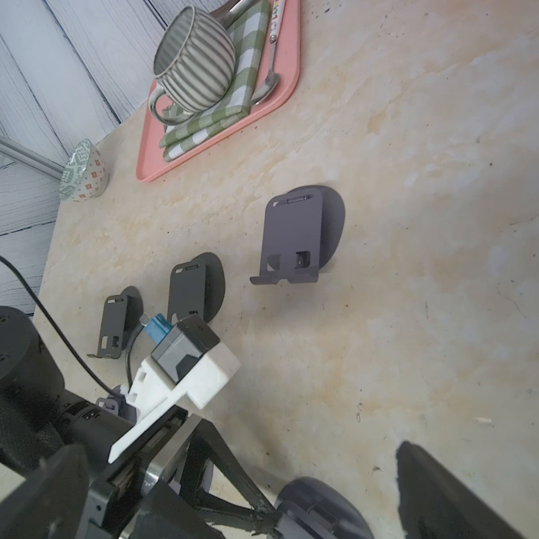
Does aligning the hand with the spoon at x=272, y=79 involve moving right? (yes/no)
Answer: yes
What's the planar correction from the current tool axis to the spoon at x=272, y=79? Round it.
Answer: 0.03 m right; 0.10 m up.
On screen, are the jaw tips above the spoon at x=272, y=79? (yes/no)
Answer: No.
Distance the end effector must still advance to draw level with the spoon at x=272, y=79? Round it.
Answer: 0.35 m forward.
